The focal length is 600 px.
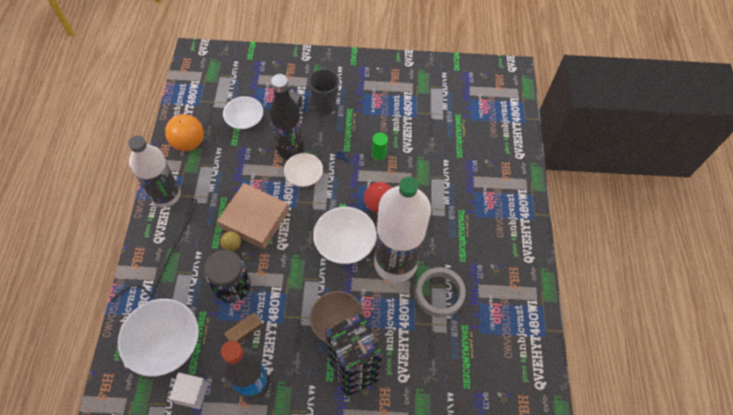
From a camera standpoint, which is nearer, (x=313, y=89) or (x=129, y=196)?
(x=313, y=89)

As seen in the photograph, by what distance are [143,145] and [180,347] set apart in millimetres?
383

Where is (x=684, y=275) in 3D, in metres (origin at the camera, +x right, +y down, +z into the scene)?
(1.070, 0.229, 2.003)

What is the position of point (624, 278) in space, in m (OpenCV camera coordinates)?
(0.864, 0.237, 1.993)

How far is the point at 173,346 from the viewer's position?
44.03 inches

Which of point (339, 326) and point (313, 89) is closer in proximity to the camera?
point (339, 326)

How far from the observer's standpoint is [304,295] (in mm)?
1176

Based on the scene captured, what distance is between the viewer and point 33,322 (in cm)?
187.6

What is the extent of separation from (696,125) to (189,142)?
62.04 inches

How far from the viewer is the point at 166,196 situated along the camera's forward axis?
1.23 m

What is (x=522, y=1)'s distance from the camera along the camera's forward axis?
2.60 metres

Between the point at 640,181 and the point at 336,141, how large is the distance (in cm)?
135.1

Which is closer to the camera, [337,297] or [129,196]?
[337,297]

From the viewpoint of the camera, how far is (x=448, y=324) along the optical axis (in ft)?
3.79

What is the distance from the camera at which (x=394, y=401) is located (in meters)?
1.08

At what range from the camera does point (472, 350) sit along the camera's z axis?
113.2 cm

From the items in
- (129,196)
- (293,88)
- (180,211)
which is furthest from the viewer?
(129,196)

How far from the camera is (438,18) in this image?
2541 millimetres

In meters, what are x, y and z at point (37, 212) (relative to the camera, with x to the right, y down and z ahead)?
(-1.134, 0.017, 2.059)

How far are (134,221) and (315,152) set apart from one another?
1.344ft

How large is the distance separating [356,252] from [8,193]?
4.977ft

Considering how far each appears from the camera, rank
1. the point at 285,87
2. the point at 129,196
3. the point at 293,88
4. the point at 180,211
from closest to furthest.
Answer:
the point at 285,87
the point at 180,211
the point at 293,88
the point at 129,196

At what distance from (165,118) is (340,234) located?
1.646 ft
